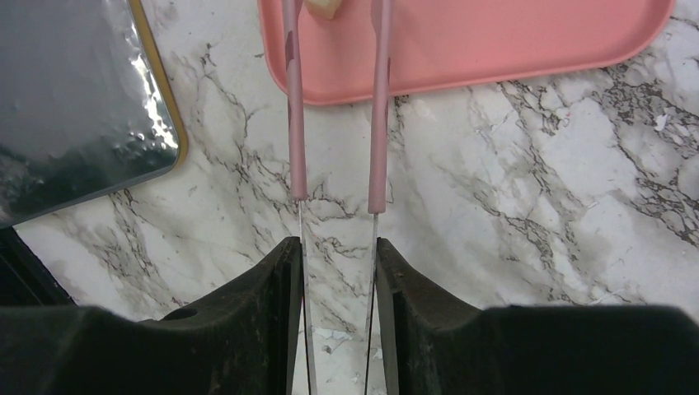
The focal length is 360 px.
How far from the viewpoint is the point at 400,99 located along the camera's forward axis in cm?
22.1

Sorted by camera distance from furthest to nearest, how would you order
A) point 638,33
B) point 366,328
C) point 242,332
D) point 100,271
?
point 100,271 > point 366,328 > point 638,33 > point 242,332

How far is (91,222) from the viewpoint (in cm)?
27.0

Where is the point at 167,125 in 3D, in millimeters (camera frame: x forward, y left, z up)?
(243, 125, 51)

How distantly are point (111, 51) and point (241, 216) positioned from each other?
0.142m

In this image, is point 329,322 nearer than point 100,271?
Yes

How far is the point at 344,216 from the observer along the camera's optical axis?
23.8 cm

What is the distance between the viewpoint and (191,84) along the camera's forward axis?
240 millimetres

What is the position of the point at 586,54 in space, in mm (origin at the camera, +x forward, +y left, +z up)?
(199, -132, 81)

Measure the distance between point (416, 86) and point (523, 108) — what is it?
0.064 meters

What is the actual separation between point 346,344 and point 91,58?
0.267 m

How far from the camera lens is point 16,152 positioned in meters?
0.267

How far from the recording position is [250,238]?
25.1 cm

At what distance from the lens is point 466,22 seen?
0.206 metres

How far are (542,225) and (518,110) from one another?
0.072 m

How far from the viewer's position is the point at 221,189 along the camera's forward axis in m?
0.249

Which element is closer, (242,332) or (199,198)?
(242,332)
